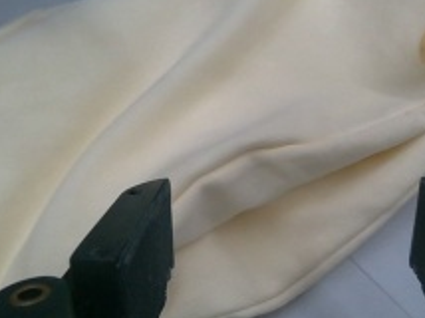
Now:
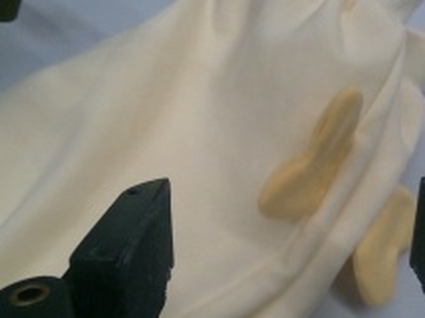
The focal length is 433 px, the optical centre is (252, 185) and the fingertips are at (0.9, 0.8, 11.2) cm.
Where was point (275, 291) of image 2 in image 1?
out of view
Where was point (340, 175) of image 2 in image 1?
out of view
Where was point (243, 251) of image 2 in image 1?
[391, 99]
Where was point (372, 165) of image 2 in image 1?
out of view
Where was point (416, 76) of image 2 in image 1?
out of view
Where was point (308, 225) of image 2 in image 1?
out of view
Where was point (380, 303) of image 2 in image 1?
out of view
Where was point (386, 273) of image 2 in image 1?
out of view
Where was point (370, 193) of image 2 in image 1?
out of view
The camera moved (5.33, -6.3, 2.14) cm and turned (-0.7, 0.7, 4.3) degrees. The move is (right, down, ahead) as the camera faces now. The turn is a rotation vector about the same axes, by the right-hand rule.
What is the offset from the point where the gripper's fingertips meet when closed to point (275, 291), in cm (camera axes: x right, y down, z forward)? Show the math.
Same point in image 1: out of view, so can't triangulate
Depth ≈ 14.5 cm
Right of the camera = (x - centre x) * depth / focal length = (275 - 252) * 14.5 / 433 = 0.8 cm
Down from the camera = (y - centre y) * depth / focal length = (291 - 185) * 14.5 / 433 = 3.5 cm
From the fingertips = (right, down, depth) - fingertips = (0.8, 3.5, 14.5) - (0.9, 0.8, 11.2) = (-0.1, 2.7, 3.3) cm
Would the fingertips close on that exact spot? no
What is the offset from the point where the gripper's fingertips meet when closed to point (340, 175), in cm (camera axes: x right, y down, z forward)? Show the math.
Same point in image 1: out of view, so can't triangulate
Depth ≈ 14.9 cm
Right of the camera = (x - centre x) * depth / focal length = (340 - 252) * 14.9 / 433 = 3.0 cm
Down from the camera = (y - centre y) * depth / focal length = (175 - 185) * 14.9 / 433 = -0.3 cm
From the fingertips = (right, down, depth) - fingertips = (3.0, -0.3, 14.9) - (0.9, 0.8, 11.2) = (2.1, -1.1, 3.7) cm
Would the fingertips close on that exact spot? no
